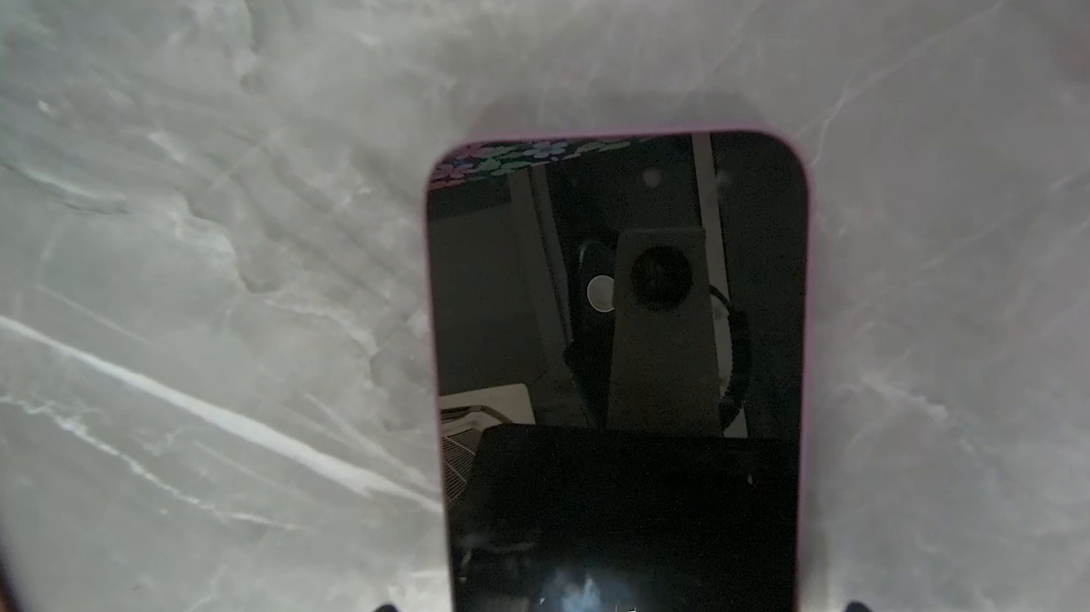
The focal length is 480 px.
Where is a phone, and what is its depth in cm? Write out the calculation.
Position in the image: (620, 253)
Edge pixels: (443, 463), (802, 462)
Size in pixels = √((802 − 443)² + (463 − 462)²) = 359 px
Physical size ≈ 7.3 cm
Distance = focal length × physical size / size in pixels = 480 × 7.3 / 359 = 9.8 cm
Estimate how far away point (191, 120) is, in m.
0.100
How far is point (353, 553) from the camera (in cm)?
11.0
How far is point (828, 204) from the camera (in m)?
0.093
